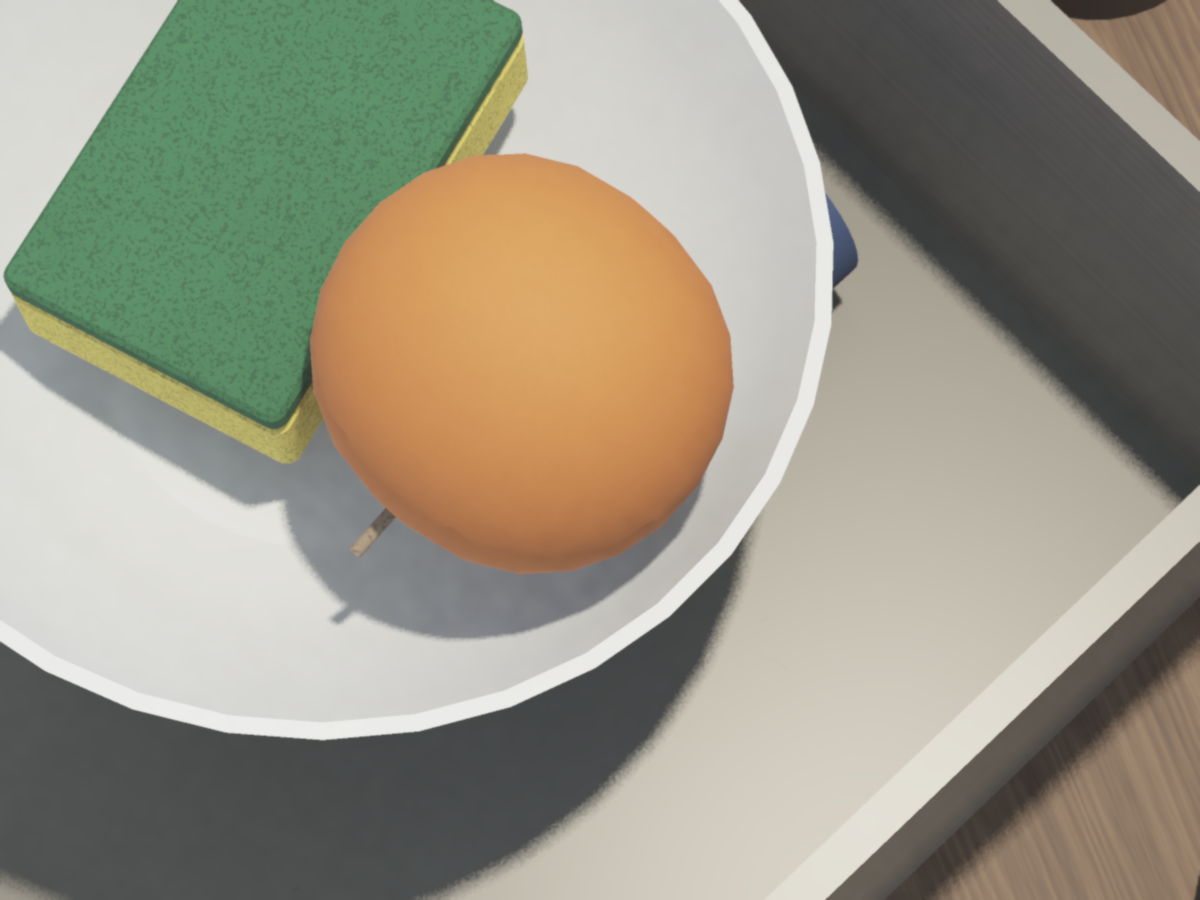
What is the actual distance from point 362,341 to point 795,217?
9.8cm

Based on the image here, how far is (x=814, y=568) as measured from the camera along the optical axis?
28.26 inches

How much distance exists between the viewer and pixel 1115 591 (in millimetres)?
596

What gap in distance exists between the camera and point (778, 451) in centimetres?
62.1

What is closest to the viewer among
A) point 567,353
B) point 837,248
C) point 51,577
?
point 567,353

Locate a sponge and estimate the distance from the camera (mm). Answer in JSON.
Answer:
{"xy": [253, 191], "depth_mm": 636}

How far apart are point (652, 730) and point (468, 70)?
0.148m

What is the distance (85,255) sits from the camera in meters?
0.633

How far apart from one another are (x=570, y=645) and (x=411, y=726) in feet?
0.122

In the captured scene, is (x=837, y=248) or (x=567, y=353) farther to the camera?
(x=837, y=248)

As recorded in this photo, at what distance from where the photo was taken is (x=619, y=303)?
58.3 cm

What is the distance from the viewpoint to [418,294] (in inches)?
22.96

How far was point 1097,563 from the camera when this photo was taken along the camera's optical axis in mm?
718

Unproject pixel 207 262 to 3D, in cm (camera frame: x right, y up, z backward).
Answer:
(-7.1, 3.4, -63.2)

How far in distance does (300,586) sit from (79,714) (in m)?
0.078

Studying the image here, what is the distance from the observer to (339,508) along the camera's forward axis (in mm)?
664

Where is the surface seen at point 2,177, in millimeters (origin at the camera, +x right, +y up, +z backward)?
(-115, 52, -667)
